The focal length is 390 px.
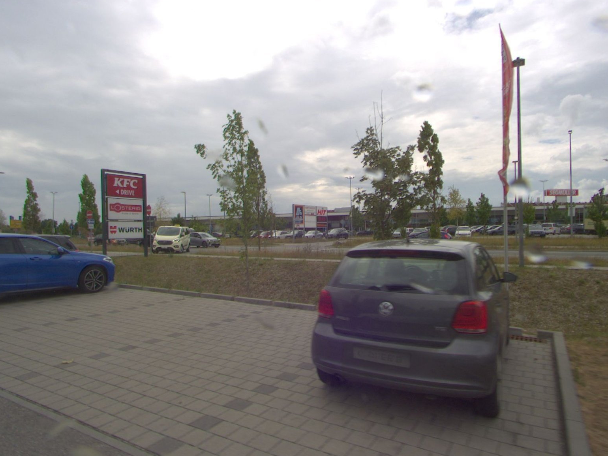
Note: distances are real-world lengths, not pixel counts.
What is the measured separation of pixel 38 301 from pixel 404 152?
1022 cm

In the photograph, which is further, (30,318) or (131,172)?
(131,172)

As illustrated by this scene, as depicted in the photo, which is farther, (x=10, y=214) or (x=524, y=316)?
(x=10, y=214)

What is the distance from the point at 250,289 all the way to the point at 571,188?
1473 inches

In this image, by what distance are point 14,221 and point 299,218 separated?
5403 centimetres

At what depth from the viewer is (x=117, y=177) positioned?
20164 mm

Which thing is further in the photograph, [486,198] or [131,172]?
[486,198]

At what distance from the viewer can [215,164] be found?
13.9 m

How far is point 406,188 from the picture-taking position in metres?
10.3

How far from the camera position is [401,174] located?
10.6 metres

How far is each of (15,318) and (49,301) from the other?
180 cm

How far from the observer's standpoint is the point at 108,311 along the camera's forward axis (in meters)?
7.73

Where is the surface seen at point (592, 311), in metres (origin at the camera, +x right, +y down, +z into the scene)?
(8.17, 2.28, 10.84)

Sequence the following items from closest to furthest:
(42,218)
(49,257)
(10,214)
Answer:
1. (49,257)
2. (42,218)
3. (10,214)

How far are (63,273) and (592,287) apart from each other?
14.8m

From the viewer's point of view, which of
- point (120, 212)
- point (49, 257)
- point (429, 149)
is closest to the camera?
point (49, 257)

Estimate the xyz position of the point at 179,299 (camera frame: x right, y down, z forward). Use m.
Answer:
(-2.87, 1.59, 8.96)

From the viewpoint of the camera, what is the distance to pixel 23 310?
7.85 metres

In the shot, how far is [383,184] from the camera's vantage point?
979cm

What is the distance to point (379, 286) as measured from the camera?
368 cm

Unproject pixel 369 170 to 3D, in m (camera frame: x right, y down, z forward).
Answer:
(2.05, -1.73, 12.15)

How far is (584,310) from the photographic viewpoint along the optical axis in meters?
10.9

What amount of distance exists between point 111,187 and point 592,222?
46.1 m
